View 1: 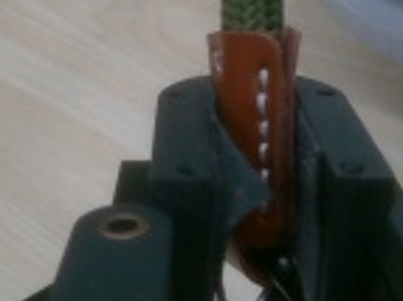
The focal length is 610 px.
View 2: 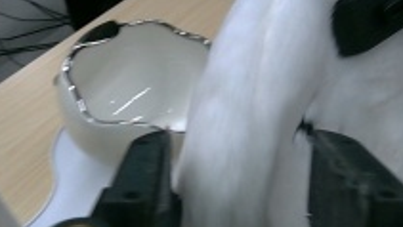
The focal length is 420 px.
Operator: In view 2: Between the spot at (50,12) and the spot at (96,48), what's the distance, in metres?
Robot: About 1.800 m
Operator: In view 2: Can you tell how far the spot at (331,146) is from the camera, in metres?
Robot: About 0.093 m
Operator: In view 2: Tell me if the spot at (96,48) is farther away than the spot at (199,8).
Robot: Nope
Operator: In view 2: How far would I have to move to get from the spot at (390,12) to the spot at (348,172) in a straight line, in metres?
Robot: About 0.099 m
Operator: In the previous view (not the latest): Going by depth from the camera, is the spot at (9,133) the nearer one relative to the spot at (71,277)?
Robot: Nope
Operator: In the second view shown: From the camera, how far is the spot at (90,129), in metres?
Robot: About 0.287 m
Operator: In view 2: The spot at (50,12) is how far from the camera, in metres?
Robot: About 1.958 m
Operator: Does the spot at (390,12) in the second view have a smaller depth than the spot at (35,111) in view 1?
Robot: Yep
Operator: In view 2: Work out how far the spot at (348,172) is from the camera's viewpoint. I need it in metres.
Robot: About 0.080 m
